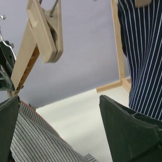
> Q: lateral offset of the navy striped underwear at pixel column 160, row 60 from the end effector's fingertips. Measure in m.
right by 0.160 meters
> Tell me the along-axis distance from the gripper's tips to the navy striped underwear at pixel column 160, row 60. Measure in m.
0.088 meters
